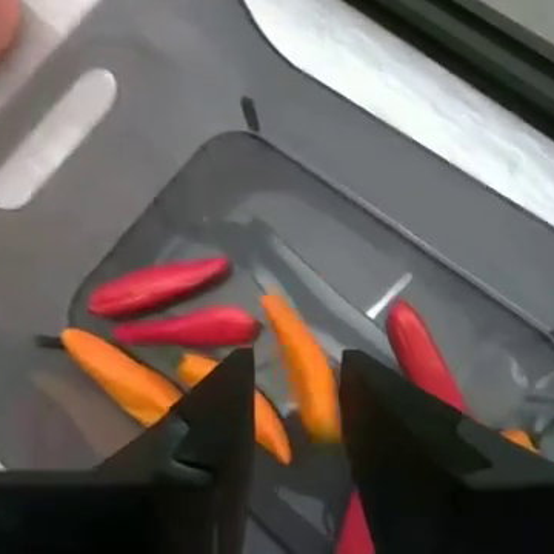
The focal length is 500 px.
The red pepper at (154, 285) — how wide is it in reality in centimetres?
Approximately 1.6 cm

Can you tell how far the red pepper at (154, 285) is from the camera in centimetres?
Approximately 19.9 cm

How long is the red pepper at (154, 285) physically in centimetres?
Approximately 6.1 cm

